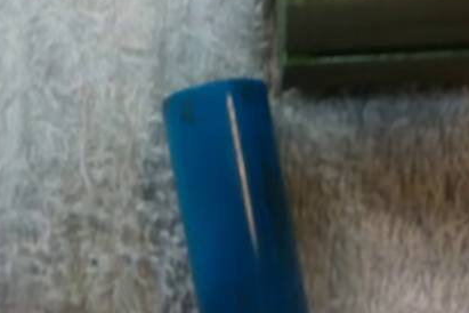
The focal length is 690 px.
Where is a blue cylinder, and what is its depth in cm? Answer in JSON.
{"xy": [245, 269], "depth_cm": 10.8}
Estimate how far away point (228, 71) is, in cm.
12.4
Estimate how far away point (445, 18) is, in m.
0.095
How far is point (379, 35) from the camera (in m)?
0.098
